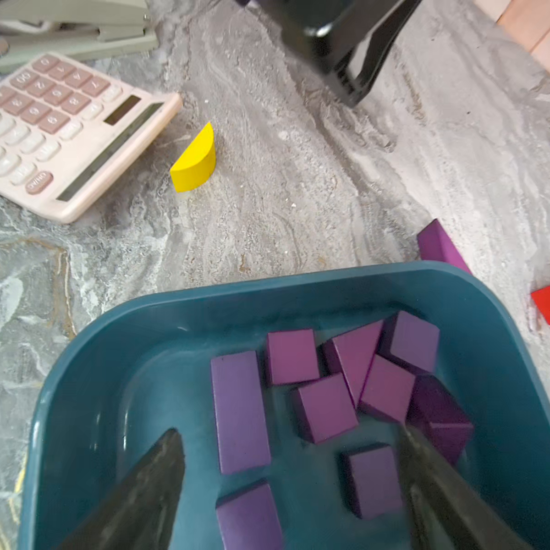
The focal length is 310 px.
Query: Does the end effector have to travel left to line up with the purple wedge brick seen at x=437, y=417?
Result: No.
Query: Does the end effector have to travel left to line up with the purple block seen at x=242, y=434?
Result: Yes.
Query: How far should I advance the hand so its fingertips are level with the purple wedge brick seen at x=437, y=417?
Result: 2.8 inches.
Query: Given the gripper's current pointing direction, how far ahead of the fingertips is the purple block seen at x=242, y=434?
Result: 2.3 inches.
